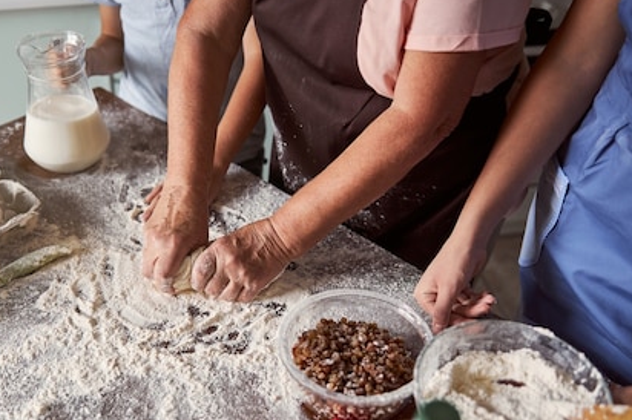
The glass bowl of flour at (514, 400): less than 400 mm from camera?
Nope.
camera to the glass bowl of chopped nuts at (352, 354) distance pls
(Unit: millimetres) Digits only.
981
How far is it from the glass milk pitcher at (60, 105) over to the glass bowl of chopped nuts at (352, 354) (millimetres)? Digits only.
583
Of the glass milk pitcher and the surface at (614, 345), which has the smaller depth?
surface at (614, 345)
